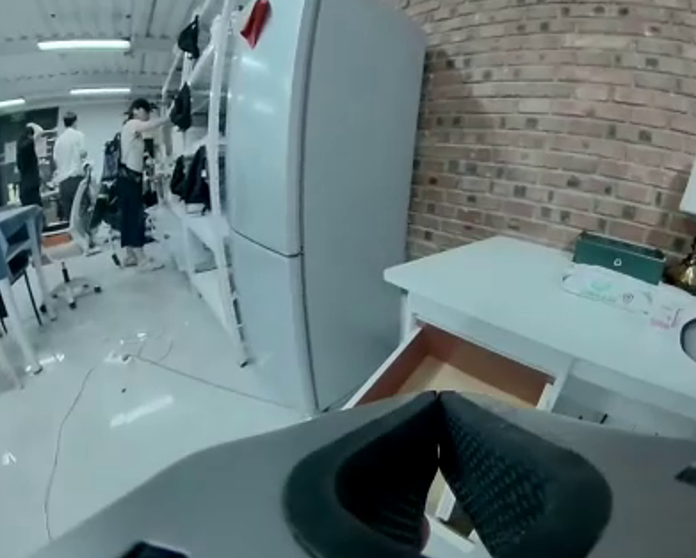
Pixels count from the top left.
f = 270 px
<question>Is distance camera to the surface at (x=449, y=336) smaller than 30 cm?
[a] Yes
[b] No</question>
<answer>[b] No</answer>
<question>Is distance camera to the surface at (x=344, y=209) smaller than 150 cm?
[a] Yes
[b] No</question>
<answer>[a] Yes</answer>
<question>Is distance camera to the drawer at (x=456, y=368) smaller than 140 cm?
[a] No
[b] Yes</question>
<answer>[b] Yes</answer>
